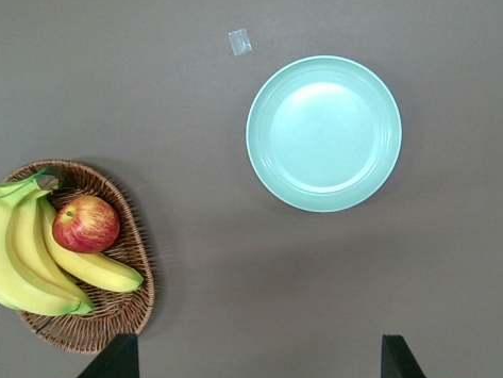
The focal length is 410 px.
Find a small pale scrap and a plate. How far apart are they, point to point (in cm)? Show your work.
Small pale scrap: at (239, 42), depth ≈ 52.5 cm
Plate: at (322, 125), depth ≈ 53.8 cm
Offset in the image plane ≈ 14.9 cm
Depth offset = 53.8 − 52.5 = 1.3 cm
Distance = √(offset in the image plane² + depth offset²) = √(14.9² + 1.3²) = 15.0 cm
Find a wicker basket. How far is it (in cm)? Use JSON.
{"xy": [117, 313], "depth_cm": 56.3}
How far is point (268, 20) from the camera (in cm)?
52.0
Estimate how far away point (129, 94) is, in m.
0.541
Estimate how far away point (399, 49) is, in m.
0.524
